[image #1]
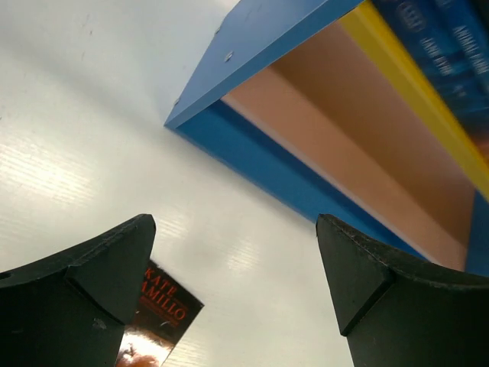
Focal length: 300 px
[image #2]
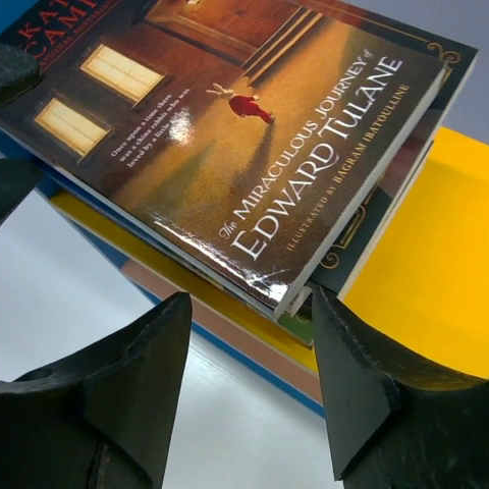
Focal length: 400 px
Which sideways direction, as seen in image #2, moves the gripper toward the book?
left

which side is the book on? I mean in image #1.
right

